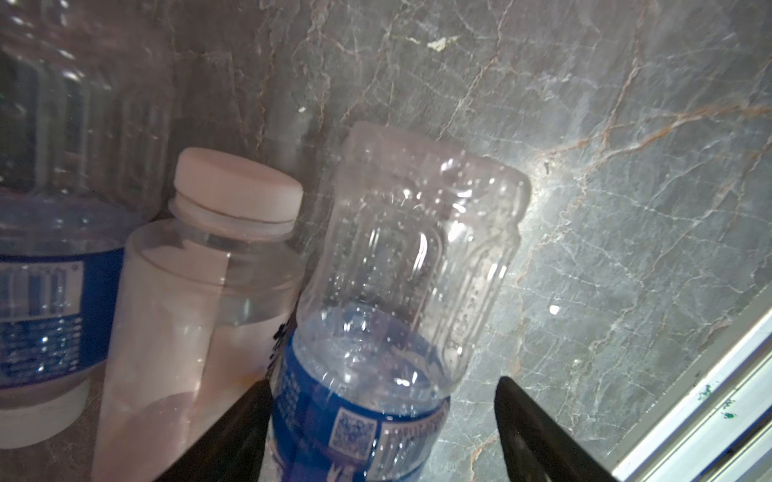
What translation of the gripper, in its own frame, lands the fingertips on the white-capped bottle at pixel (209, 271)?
5 centimetres left, then 4 centimetres up, then 1 centimetre forward

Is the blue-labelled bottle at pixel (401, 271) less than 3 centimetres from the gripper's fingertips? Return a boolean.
false

